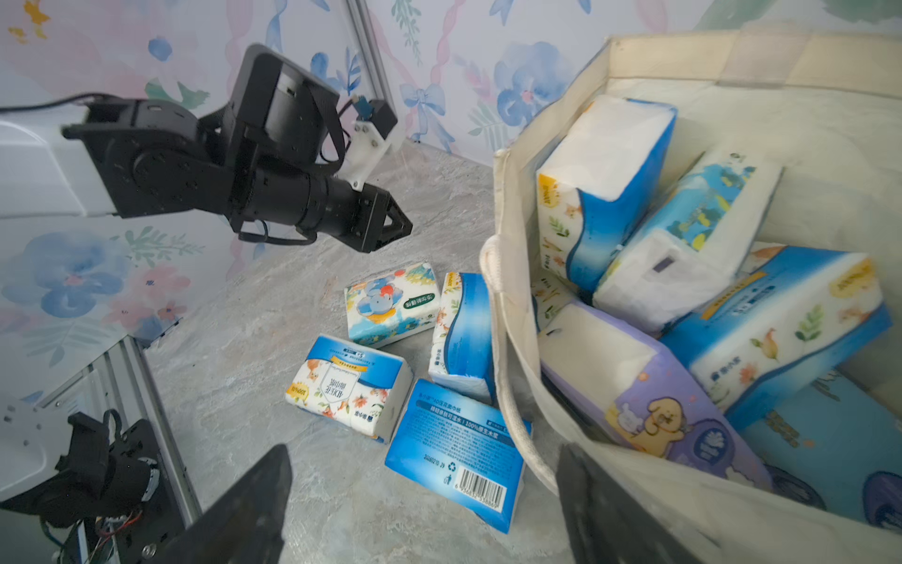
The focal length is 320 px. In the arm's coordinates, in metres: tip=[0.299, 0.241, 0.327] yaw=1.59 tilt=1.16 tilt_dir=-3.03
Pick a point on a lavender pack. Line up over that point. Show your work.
Lavender pack: at (649, 400)
Going straight down, the gripper lands at: (489, 532)
Error right in the picture ~ 0.107 m
Error up in the picture ~ 0.045 m
Picture right, in the arm's axes = (cos(yaw), sin(yaw)) = (cos(1.59), sin(1.59)) = (-0.019, 1.000)
Picture up, in the arm's axes = (-sin(yaw), cos(yaw)) = (-1.000, -0.019)
Move = error right * picture right + error up * picture up = 0.107 * (-0.019, 1.000) + 0.045 * (-1.000, -0.019) = (-0.047, 0.106) m
New position = tip + move = (0.299, 0.241) + (-0.047, 0.106) = (0.252, 0.347) m
Length of the move = sqrt((-0.047)**2 + 0.106**2) = 0.116 m
Lined up before moving (within 0.02 m)? 0.116 >= 0.02, so no
